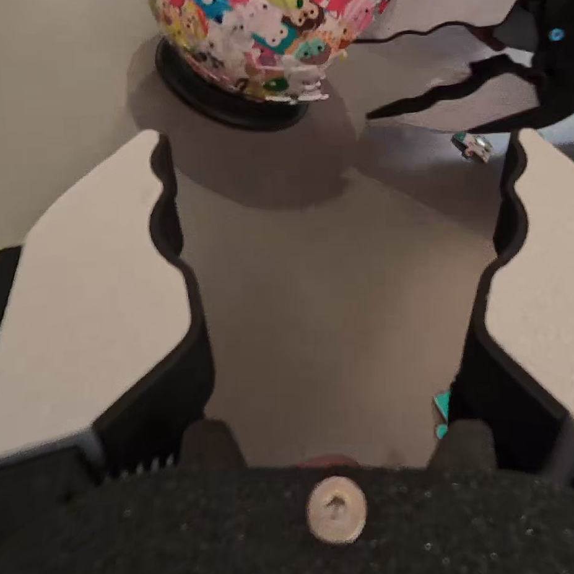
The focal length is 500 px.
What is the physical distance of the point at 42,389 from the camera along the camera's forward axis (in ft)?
0.240

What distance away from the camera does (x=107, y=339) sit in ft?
0.254

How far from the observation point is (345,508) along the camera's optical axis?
5.8cm

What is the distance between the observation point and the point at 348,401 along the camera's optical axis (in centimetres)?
21.0

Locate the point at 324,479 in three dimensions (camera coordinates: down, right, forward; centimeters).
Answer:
(1.8, 0.5, 5.8)

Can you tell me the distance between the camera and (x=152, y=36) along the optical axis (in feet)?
0.881

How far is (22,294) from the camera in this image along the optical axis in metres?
0.085

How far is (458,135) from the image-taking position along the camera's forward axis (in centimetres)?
32.6

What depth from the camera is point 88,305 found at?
82 millimetres

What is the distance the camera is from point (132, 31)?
0.265 meters
